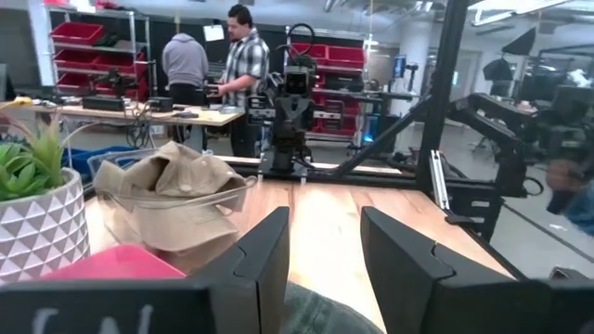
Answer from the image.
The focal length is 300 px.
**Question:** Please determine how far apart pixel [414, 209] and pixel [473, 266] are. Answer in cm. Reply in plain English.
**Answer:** Somewhere around 65.8 cm.

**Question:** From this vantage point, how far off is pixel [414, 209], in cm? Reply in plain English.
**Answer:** Maybe 67.7 cm.

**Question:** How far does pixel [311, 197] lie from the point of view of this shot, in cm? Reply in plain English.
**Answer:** Roughly 69.7 cm from the viewpoint.

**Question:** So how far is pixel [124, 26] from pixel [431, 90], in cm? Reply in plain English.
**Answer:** I get 521.6 cm.

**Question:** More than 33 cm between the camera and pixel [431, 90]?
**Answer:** yes

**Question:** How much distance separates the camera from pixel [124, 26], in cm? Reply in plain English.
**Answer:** Roughly 452.6 cm.

